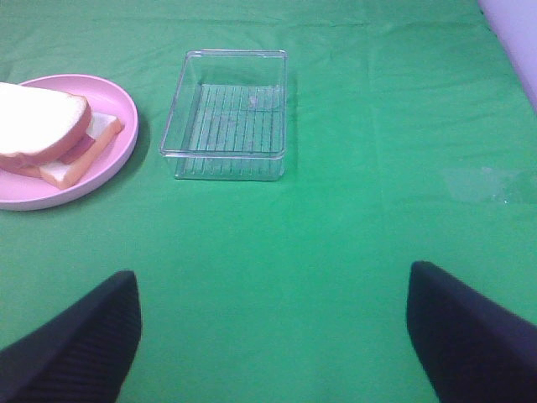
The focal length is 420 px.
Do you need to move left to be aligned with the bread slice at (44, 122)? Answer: yes
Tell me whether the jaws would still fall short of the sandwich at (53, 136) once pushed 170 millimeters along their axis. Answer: yes
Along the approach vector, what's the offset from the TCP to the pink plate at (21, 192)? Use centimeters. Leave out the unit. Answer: 32.1
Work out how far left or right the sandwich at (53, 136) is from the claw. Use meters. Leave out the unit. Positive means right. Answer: -0.214
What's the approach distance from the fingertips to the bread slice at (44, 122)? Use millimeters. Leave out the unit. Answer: 350
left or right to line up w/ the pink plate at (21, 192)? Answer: left
